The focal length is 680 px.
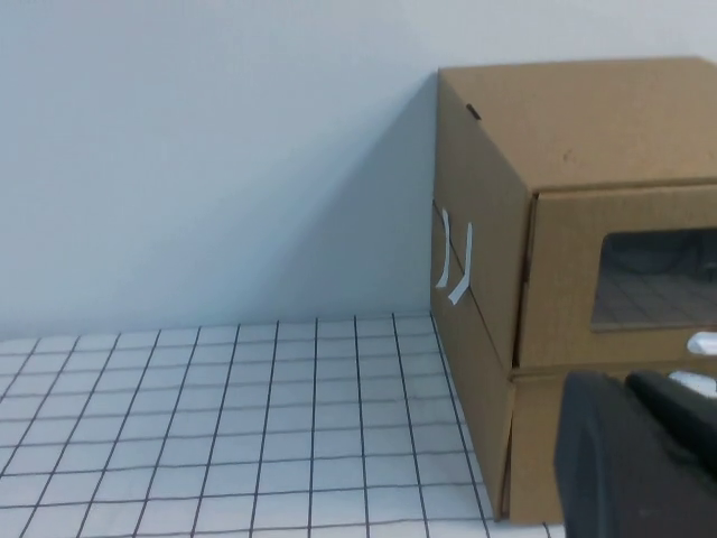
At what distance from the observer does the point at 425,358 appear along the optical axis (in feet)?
2.508

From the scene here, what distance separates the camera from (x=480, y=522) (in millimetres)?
559

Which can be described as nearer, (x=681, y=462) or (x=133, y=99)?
(x=681, y=462)

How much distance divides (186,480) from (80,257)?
30.4 centimetres

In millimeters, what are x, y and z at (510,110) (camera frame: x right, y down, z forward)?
(128, -135, 549)

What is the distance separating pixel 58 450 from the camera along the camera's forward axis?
2.143 feet

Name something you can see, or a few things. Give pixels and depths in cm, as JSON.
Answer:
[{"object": "pale wall", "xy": [225, 157], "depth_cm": 72.1}]

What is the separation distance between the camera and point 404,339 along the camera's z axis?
2.629ft

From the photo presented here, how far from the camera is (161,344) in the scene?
81.0 cm

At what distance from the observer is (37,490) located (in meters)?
0.607

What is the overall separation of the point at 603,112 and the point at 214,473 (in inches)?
17.79

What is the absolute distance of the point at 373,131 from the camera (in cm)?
71.5

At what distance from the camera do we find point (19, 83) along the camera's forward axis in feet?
2.208

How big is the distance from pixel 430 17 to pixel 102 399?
0.512 meters

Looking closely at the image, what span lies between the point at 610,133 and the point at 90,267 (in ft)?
1.872

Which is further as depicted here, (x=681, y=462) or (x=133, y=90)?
(x=133, y=90)

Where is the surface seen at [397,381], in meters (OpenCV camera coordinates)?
(0.049, 0.112, 0.729)

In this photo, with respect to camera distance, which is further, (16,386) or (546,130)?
(16,386)
